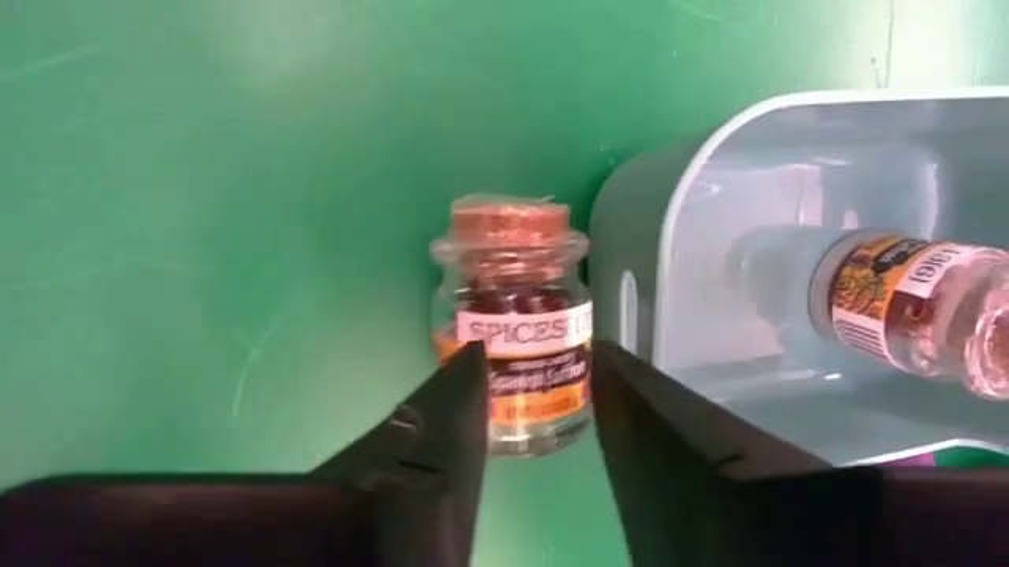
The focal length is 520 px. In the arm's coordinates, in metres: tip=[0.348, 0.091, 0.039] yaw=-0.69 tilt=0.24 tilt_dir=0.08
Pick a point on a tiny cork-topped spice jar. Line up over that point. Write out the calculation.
Tiny cork-topped spice jar: at (513, 355)
Where the gripper would land: (542, 357)
Offset right in the image ≈ -0.007 m
Offset up in the image ≈ 0.001 m
Image right, in the arm's axes = (cos(yaw), sin(yaw)) = (cos(-0.69), sin(-0.69)) = (0.771, -0.637)
Image up, in the arm's axes = (-sin(yaw), cos(yaw)) = (0.637, 0.771)
Move = offset right × image right + offset up × image up = -0.007 × (0.771, -0.637) + 0.001 × (0.637, 0.771) = (-0.005, 0.005) m
Goal = tip + move = (0.348, 0.091) + (-0.005, 0.005) = (0.343, 0.096) m
Length of the move = √((-0.005)² + 0.005²) = 0.007 m
Lined up before the move (within 0.02 m)? 0.007 < 0.02, so yes
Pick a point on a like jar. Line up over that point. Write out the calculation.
Like jar: at (913, 307)
Where the gripper would land: (542, 357)
Offset right in the image ≈ 0.108 m
Offset up in the image ≈ 0.005 m
Image right, in the arm's axes = (cos(yaw), sin(yaw)) = (cos(-0.69), sin(-0.69)) = (0.771, -0.637)
Image up, in the arm's axes = (-sin(yaw), cos(yaw)) = (0.637, 0.771)
Move = offset right × image right + offset up × image up = 0.108 × (0.771, -0.637) + 0.005 × (0.637, 0.771) = (0.086, -0.065) m
Goal = tip + move = (0.348, 0.091) + (0.086, -0.065) = (0.434, 0.026) m
Length of the move = √(0.086² + (-0.065)²) = 0.108 m
Lined up before the move (within 0.02 m)? 0.108 ≥ 0.02, so no
